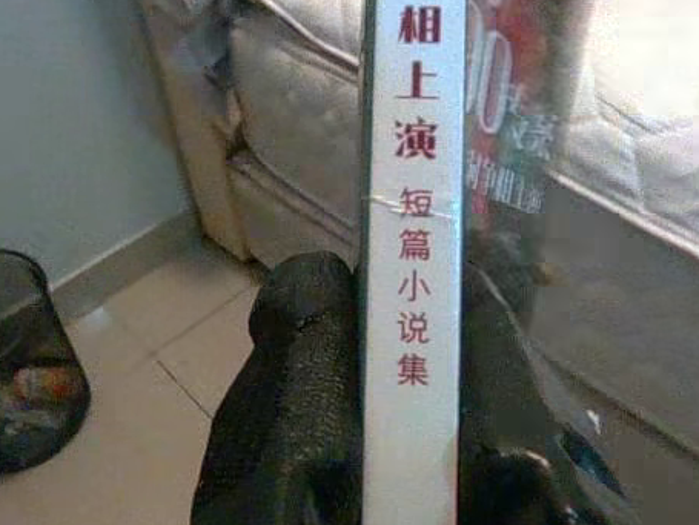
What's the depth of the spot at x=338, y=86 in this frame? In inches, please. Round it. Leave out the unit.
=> 29
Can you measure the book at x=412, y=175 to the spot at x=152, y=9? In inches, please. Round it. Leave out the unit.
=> 35
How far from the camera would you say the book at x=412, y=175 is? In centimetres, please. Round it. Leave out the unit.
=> 7
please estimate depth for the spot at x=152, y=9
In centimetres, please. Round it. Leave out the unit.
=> 85
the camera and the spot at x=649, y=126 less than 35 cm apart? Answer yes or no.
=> No
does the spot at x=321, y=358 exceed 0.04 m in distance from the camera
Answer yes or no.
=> Yes
